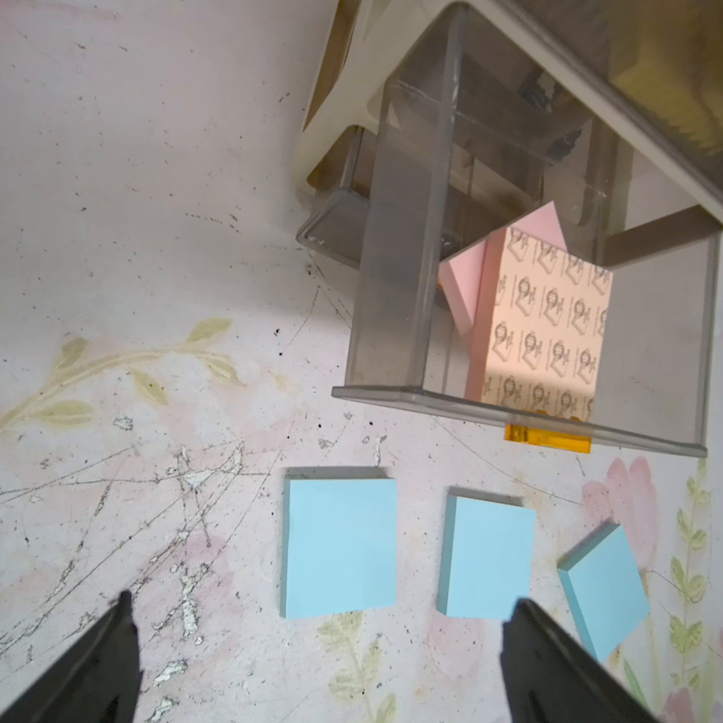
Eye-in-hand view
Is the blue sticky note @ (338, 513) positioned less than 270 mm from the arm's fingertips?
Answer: yes
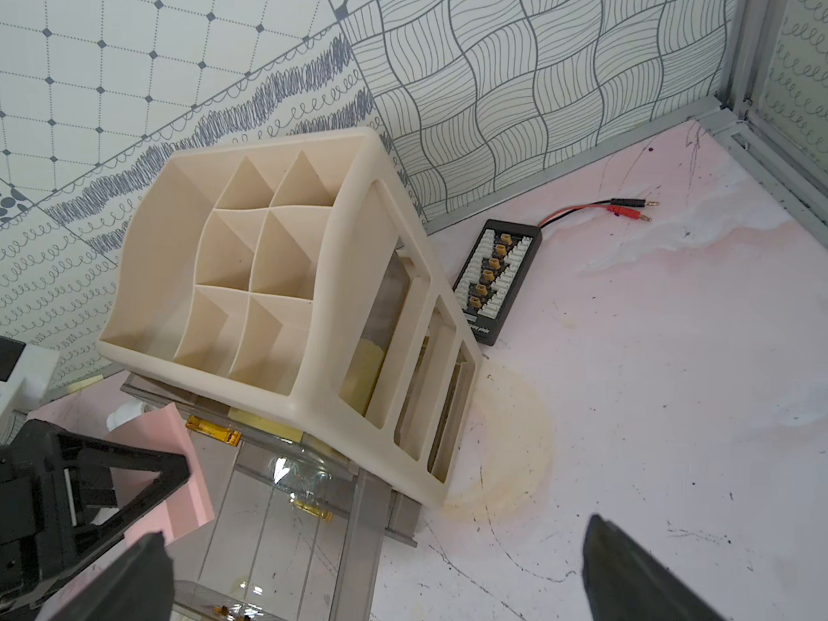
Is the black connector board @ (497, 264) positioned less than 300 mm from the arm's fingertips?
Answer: no
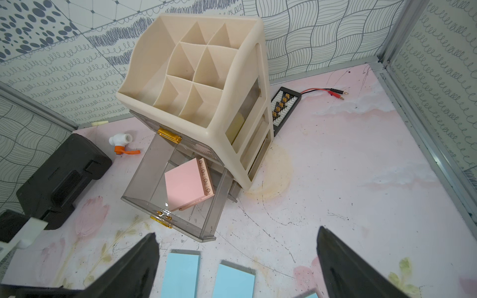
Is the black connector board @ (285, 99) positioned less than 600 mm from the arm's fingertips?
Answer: yes
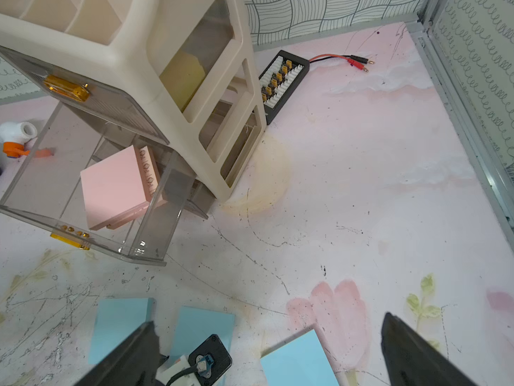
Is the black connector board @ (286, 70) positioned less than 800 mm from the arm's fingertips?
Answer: yes
